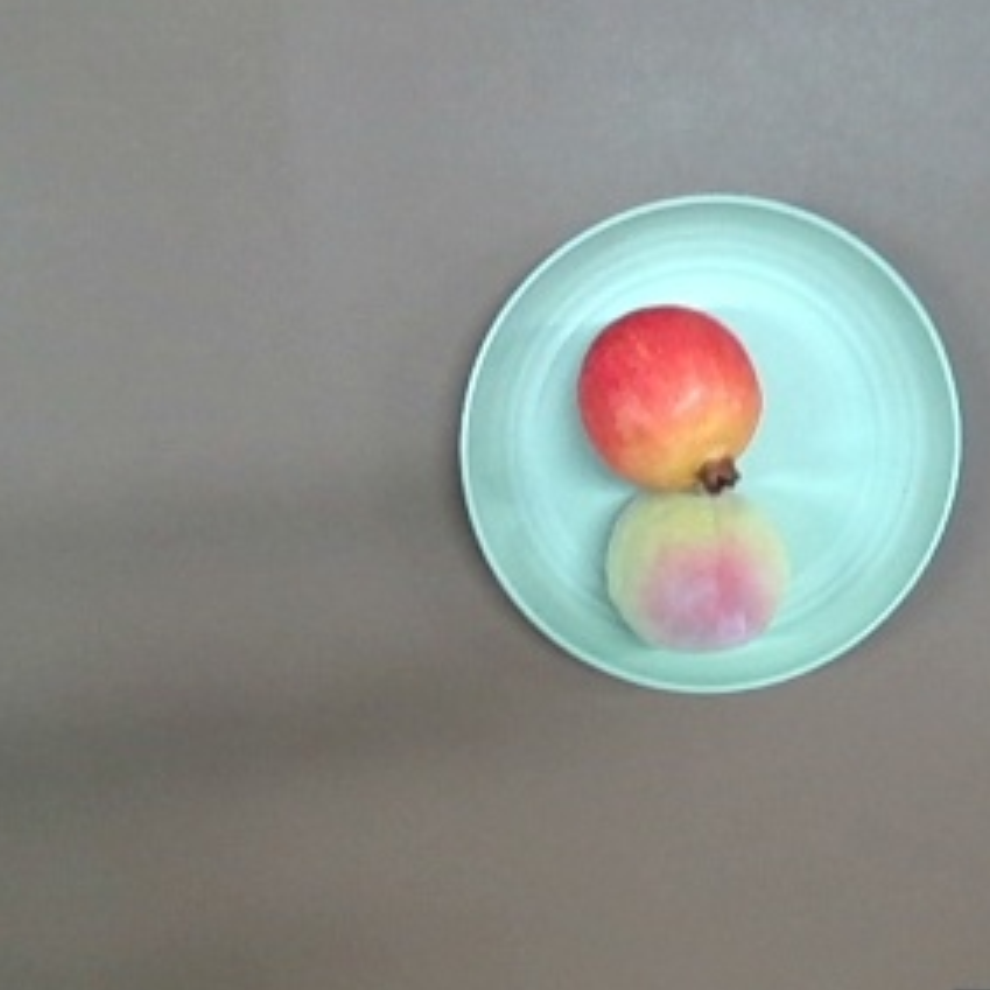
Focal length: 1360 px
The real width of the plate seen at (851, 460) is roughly 22.3 centimeters.
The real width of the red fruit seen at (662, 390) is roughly 7.5 centimeters.
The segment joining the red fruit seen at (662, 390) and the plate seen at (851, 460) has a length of 12.0 centimeters.
